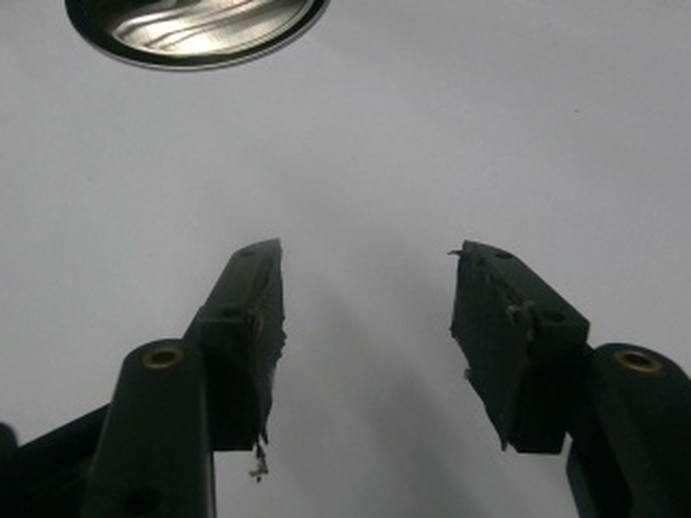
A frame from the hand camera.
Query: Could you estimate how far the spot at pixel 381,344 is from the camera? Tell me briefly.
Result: Estimated at 169 mm.
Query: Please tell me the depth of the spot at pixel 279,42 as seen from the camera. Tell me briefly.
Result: Around 236 mm.
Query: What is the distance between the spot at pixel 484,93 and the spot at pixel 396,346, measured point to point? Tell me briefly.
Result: Looks like 134 mm.
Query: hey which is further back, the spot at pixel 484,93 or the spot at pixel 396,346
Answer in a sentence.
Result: The more distant is the spot at pixel 484,93.
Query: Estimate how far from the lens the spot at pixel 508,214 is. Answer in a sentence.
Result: I'd estimate 196 mm.
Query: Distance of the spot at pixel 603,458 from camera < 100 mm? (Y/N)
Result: Y
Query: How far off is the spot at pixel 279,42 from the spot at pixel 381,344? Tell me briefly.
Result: Approximately 163 mm.
